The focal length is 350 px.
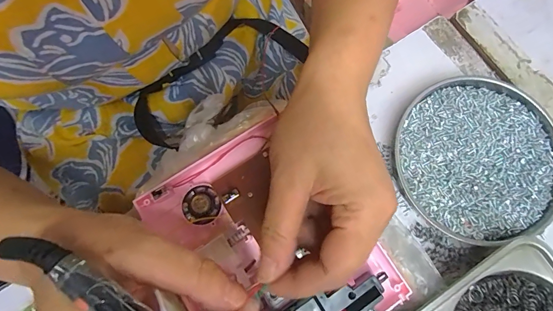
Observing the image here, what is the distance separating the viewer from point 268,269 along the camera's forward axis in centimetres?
19.0

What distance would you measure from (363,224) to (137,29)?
7.47 inches

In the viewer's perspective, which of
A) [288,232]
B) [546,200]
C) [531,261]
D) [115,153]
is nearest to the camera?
[288,232]

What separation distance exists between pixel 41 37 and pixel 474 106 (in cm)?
31.0

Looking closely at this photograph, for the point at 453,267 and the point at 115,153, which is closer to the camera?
the point at 453,267

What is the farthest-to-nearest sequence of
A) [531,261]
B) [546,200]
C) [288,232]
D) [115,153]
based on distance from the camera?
[115,153]
[546,200]
[531,261]
[288,232]

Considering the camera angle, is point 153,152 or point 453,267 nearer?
point 453,267

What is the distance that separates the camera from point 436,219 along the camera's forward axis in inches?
10.66

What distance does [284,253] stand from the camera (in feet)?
0.620

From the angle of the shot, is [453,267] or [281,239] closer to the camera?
[281,239]

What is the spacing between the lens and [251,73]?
1.347ft

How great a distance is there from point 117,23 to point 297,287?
0.621 ft

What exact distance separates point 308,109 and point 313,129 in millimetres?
13

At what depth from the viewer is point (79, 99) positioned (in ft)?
1.073

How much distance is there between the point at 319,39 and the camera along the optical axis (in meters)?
0.207

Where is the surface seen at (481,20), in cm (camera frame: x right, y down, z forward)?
(19.6, -12.9, 30.9)

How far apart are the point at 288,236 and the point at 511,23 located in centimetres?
29.6

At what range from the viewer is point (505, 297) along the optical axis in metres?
0.235

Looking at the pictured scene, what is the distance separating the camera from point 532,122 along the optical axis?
275 mm

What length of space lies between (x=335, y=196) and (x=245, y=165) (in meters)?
0.107

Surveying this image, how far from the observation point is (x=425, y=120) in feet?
0.947

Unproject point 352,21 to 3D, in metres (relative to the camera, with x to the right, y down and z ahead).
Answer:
(0.047, -0.083, 0.207)

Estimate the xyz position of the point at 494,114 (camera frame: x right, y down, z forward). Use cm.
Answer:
(18.6, -3.5, 28.0)
